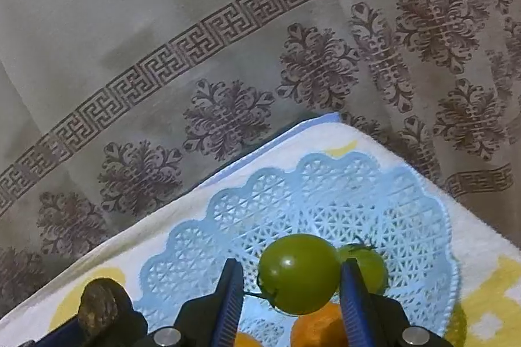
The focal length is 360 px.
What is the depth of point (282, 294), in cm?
11.6
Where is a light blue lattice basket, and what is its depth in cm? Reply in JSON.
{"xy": [345, 199], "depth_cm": 24.4}
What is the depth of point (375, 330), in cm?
8.3
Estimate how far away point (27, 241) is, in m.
0.464
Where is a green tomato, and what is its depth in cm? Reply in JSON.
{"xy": [300, 267], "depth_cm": 11.7}
